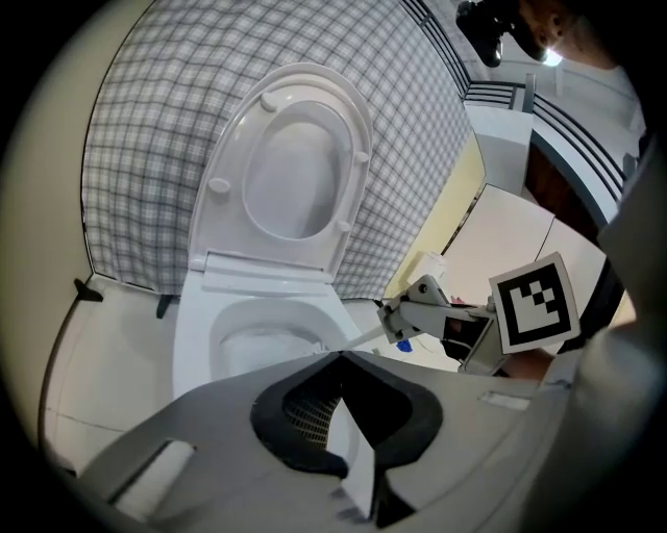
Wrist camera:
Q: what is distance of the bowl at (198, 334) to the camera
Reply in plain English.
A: Relative to the camera, the bowl at (198, 334) sits at a depth of 7.1 inches.
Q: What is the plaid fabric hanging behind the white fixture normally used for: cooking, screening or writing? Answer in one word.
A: Screening
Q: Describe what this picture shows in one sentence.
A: A wide-angle view from a hand-held gripper or robot wrist shows a white toilet with its lid raised in front of a grey and white plaid fabric backdrop.
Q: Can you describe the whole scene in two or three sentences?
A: A white toilet with its lid up stands on a pale tiled floor, with a plaid fabric panel behind it and a cream-coloured panel to the left. On the right, a black and white square marker is attached to a metallic device, with white surfaces and dark railings beyond it. Grey and black gripper parts fill the bottom of the fisheye view, and part of a person's face is visible at the top right.
